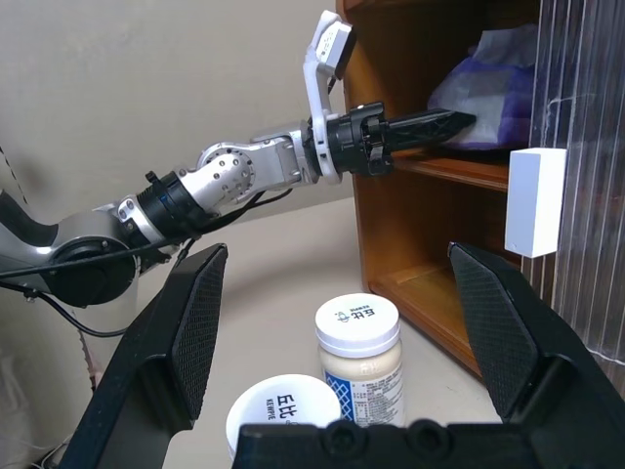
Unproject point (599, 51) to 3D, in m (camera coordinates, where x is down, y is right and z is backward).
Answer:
(-0.075, 0.120, -0.157)

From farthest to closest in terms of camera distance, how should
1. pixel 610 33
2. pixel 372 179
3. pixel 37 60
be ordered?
1. pixel 37 60
2. pixel 372 179
3. pixel 610 33

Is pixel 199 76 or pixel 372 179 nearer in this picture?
pixel 372 179

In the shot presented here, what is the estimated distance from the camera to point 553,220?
18.8cm

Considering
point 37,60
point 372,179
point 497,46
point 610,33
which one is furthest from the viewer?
point 37,60

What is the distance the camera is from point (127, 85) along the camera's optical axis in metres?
0.822

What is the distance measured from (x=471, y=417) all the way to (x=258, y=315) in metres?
0.227

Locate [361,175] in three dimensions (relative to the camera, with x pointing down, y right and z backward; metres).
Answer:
(-0.050, 0.046, -0.331)

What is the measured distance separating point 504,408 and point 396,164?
0.901 feet

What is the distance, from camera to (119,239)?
31.5 centimetres

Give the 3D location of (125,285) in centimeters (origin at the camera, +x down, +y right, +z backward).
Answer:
(4.5, -15.8, -33.2)

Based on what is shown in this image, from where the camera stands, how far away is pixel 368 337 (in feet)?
0.718

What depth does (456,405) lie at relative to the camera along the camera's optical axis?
0.265 metres

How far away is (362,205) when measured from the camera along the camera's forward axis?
36.9cm

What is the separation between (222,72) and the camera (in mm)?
856

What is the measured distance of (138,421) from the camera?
0.064 m

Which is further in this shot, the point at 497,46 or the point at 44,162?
the point at 44,162

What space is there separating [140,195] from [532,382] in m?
0.331

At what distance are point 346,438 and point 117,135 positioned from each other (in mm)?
931

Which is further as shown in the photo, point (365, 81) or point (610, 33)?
point (365, 81)

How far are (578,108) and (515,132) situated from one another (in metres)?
0.083

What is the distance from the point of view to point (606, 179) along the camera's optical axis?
0.167 m
